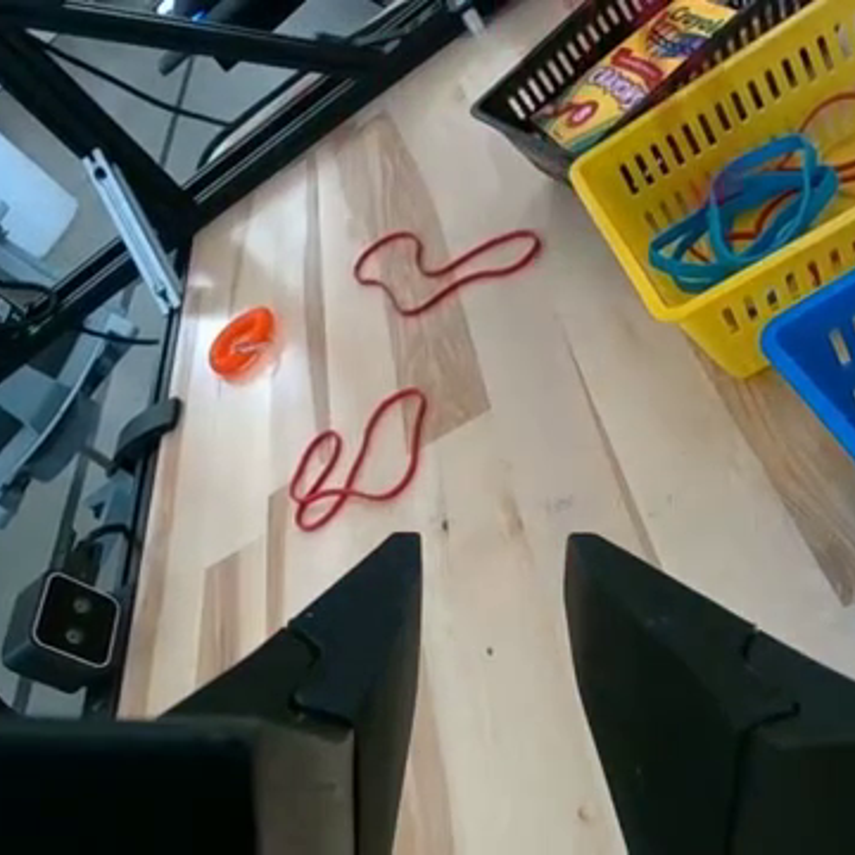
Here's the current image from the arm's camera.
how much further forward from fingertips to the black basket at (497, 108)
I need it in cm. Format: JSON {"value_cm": 35.1}
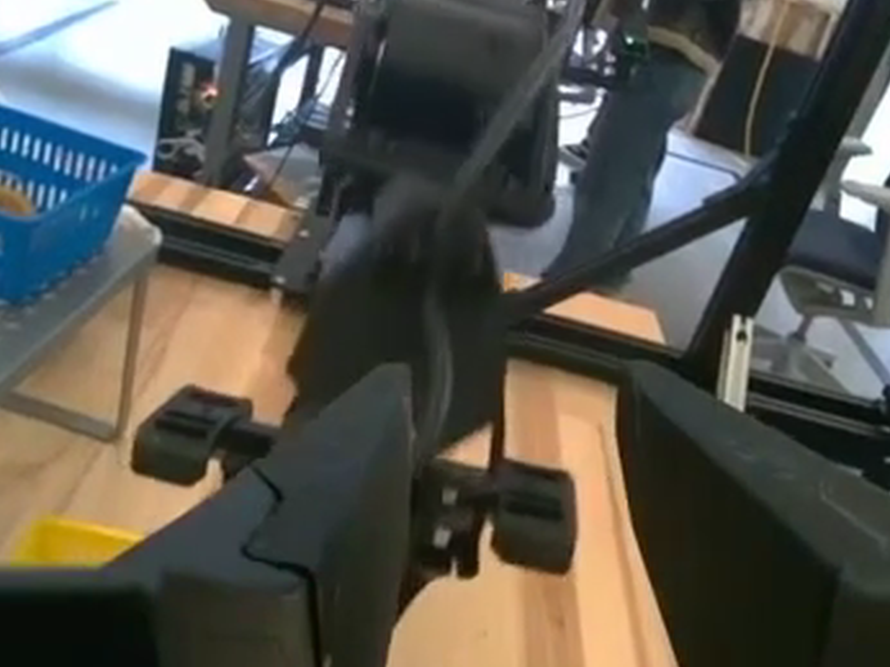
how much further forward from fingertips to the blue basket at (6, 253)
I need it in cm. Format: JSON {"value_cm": 28.0}
